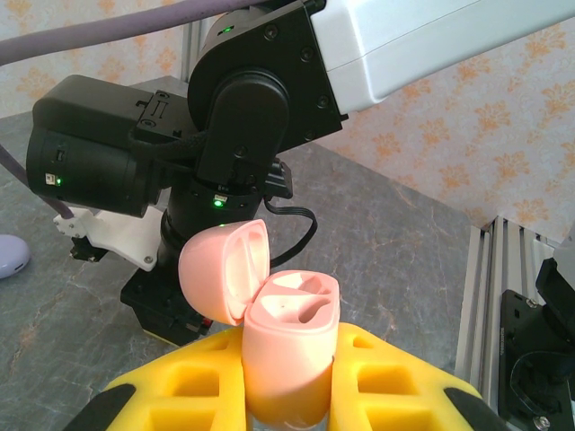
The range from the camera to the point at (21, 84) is 537 mm.
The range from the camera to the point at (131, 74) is 708 mm.
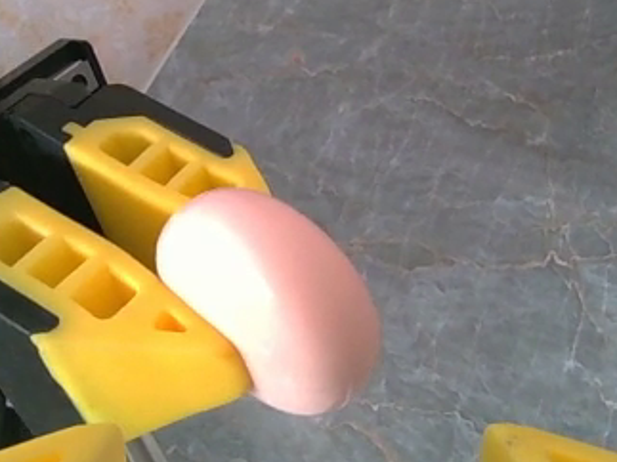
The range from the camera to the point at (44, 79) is 188 mm.
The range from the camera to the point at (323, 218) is 483 mm.
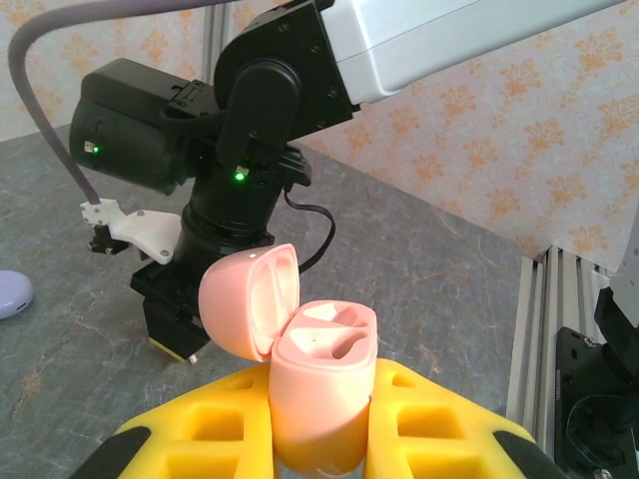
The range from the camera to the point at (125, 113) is 220 mm.
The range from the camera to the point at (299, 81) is 192 mm.
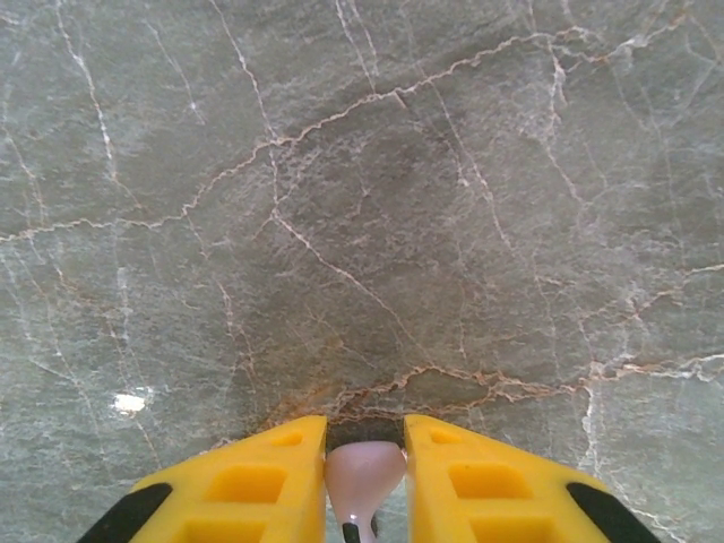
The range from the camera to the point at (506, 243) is 82 mm.
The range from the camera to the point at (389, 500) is 98 mm.
